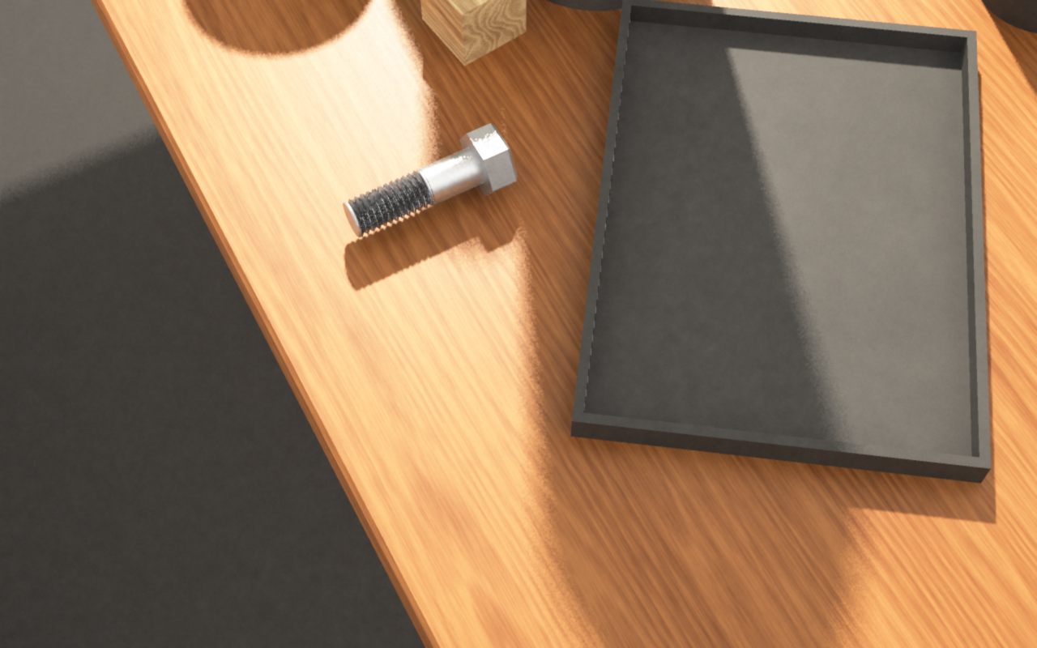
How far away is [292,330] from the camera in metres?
0.568

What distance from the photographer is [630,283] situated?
57.5 centimetres

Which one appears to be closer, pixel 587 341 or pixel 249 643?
pixel 587 341

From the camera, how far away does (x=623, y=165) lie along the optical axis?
1.977 feet

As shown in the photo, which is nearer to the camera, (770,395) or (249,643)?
(770,395)

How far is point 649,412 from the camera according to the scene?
547 millimetres

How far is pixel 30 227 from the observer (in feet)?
4.946

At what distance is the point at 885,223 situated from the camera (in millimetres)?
588

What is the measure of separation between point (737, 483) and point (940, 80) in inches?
8.18

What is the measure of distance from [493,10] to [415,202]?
9.5cm

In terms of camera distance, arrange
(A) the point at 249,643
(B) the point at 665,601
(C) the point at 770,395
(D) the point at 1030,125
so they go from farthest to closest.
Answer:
(A) the point at 249,643
(D) the point at 1030,125
(C) the point at 770,395
(B) the point at 665,601

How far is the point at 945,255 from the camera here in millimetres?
581

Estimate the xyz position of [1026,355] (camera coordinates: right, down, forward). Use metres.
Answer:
(0.193, 0.012, 0.562)

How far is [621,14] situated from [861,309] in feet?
0.540

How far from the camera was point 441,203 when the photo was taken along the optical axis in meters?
0.597

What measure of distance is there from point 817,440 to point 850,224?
0.102m

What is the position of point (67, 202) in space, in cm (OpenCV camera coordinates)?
(-46.4, -12.5, 152.2)
